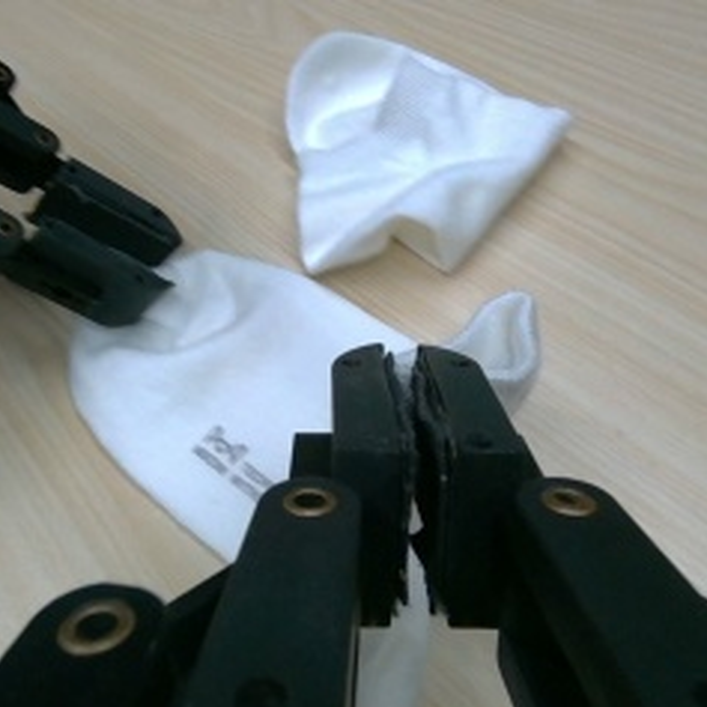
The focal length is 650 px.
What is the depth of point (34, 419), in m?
0.187
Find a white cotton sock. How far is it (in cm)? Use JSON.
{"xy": [419, 147], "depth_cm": 22.2}
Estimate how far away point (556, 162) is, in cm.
23.5
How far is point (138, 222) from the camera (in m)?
0.194
